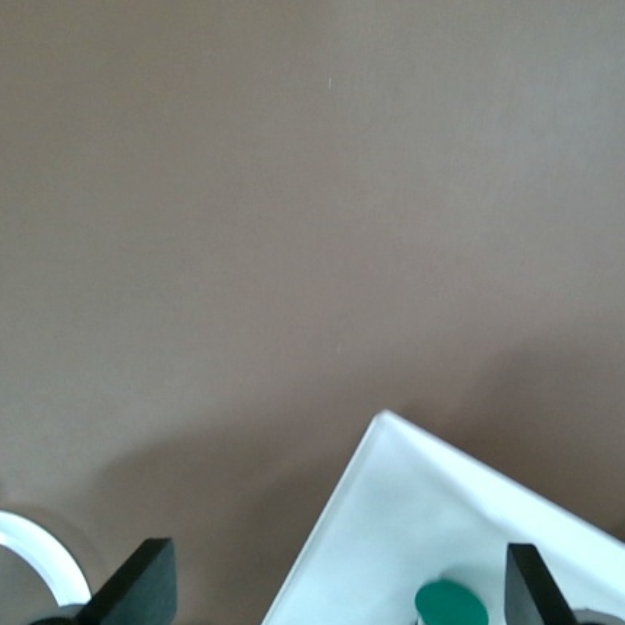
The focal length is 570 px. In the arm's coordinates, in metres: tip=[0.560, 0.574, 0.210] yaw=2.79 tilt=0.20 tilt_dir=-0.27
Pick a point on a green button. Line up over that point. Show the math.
Green button: pixel (452, 611)
Where the gripper would land: (406, 439)
Offset right in the image ~ 0.024 m
Offset up in the image ~ -0.089 m
Image right, in the arm's axes = (cos(yaw), sin(yaw)) = (cos(2.79), sin(2.79)) = (-0.939, 0.344)
Image up, in the arm's axes = (-sin(yaw), cos(yaw)) = (-0.344, -0.939)
Move = offset right * image right + offset up * image up = 0.024 * (-0.939, 0.344) + (-0.089) * (-0.344, -0.939) = (0.008, 0.092) m
New position = tip + move = (0.560, 0.574) + (0.008, 0.092) = (0.568, 0.666) m
Distance to move = sqrt(0.008**2 + 0.092**2) = 0.092 m
Lined up to begin with (within 0.02 m)? 0.092 >= 0.02, so no
